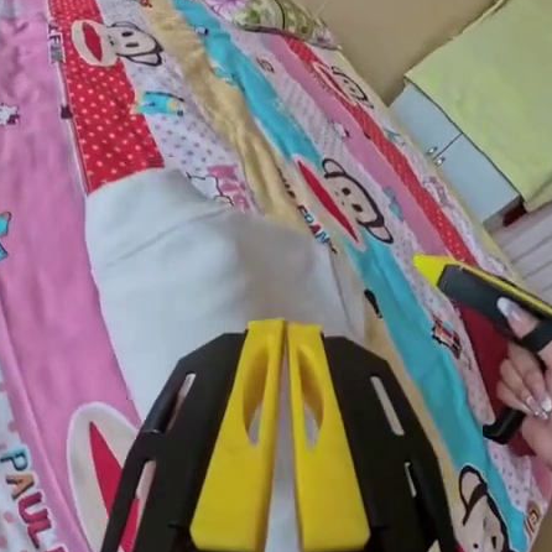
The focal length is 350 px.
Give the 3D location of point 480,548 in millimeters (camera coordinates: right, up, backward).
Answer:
(281, -359, -325)

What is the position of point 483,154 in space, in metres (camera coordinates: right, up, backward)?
(1.064, 0.672, -1.596)

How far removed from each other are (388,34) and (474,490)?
6.318 feet

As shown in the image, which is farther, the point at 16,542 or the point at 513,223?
the point at 513,223

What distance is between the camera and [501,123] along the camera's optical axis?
149.9cm

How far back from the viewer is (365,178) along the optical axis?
2.307ft

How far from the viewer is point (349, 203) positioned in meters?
0.615

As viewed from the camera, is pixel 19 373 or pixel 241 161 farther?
pixel 241 161

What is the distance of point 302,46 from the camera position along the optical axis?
40.35 inches

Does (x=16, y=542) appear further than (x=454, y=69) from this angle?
No

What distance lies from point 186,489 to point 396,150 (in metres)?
0.970

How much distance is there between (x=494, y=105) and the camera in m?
1.514

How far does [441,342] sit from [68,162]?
0.590 metres

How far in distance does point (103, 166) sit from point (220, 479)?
0.409m

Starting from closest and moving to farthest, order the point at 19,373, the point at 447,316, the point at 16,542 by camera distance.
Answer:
the point at 16,542 → the point at 19,373 → the point at 447,316

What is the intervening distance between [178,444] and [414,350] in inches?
18.85

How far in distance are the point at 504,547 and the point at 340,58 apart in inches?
56.57

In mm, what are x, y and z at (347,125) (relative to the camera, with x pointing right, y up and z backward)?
(171, 376, -823)

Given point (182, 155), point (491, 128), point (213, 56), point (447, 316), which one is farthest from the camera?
point (491, 128)

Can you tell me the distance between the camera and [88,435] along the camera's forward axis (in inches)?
8.99

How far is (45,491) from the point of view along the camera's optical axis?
0.189m

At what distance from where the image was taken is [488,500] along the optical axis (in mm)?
386

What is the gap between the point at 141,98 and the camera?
0.497 m
